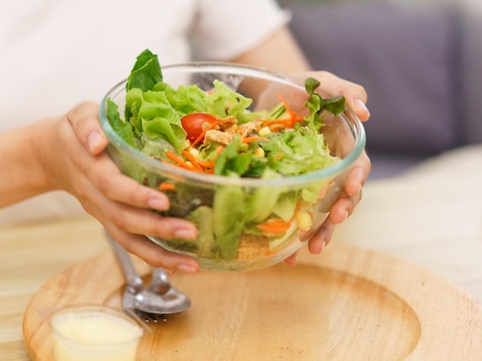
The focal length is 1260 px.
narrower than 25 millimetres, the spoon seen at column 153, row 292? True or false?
false
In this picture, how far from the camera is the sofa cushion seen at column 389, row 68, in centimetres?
215.3 centimetres
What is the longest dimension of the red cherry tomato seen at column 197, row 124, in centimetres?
2.5 centimetres
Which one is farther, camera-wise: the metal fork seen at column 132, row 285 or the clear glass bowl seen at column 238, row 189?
the metal fork
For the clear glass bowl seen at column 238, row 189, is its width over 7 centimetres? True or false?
true
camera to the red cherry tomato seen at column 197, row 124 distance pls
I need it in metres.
0.967 metres
